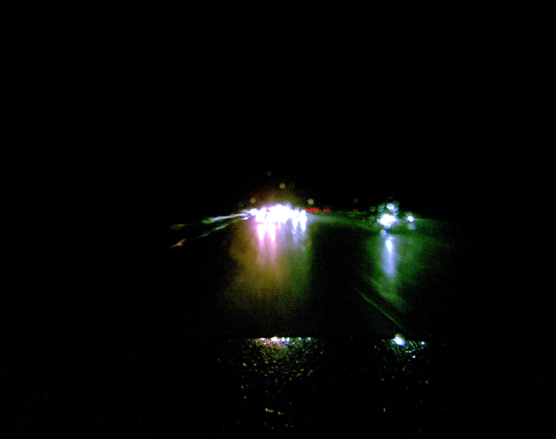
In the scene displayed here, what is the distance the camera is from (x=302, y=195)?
3.47 meters

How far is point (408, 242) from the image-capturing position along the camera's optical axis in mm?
11151

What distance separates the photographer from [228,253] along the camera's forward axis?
9692 mm

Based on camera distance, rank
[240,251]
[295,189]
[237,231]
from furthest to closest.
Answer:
1. [237,231]
2. [240,251]
3. [295,189]

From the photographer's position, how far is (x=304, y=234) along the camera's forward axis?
15368 mm

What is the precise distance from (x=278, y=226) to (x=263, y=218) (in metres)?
6.10

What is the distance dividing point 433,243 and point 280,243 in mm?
6430

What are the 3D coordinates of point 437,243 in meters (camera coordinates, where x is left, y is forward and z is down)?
(-6.67, 10.75, 0.98)

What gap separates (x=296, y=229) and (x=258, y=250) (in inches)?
346

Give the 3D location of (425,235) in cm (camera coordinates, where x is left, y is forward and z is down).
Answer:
(-760, 1320, 83)

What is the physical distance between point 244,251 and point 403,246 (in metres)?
6.35

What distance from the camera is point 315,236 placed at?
1403 centimetres

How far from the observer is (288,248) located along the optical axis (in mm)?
10248

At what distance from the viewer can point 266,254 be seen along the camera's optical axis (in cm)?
912

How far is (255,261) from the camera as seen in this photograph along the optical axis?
312 inches

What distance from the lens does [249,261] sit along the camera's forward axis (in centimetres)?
797

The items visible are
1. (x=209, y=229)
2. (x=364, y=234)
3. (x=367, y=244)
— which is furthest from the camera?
(x=209, y=229)

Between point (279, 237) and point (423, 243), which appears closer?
point (423, 243)

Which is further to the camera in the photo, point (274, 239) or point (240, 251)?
point (274, 239)

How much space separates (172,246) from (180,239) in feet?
4.38

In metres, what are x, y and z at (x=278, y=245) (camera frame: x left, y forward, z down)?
(-0.01, 11.24, 1.15)

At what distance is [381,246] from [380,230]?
6.86m

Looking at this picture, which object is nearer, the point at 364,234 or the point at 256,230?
the point at 364,234
